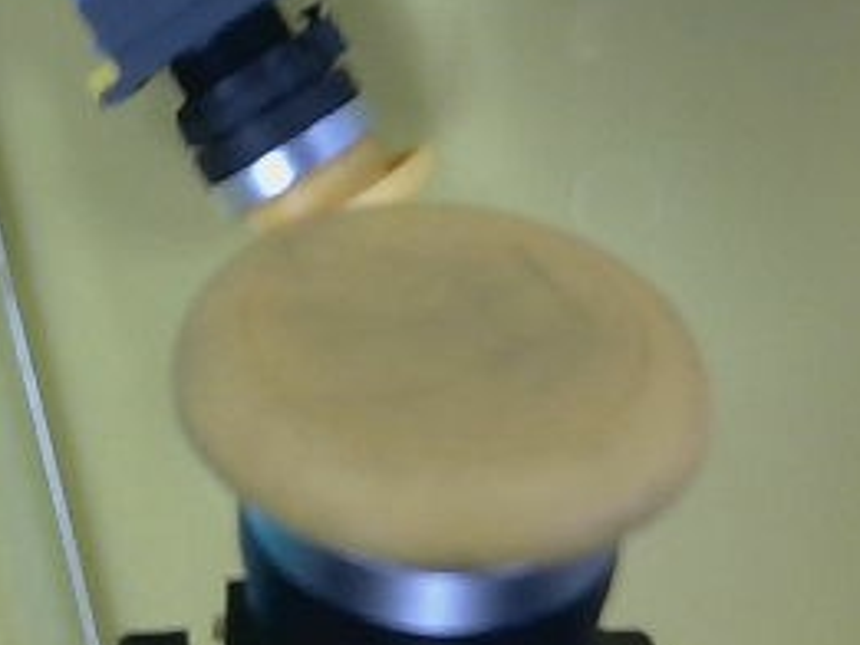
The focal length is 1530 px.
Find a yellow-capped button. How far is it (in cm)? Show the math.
Location: (443, 386)
Edge pixels: (175, 353), (711, 420)
Span in the image = sqrt((711 - 175)**2 + (420 - 353)**2) = 540 px
True span ~ 4.4 cm
Distance from the camera = focal length * true span / span in the image = 1530 * 4.4 / 540 = 12.5 cm
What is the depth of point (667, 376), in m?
0.122
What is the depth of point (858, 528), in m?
0.277
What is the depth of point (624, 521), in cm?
11.5
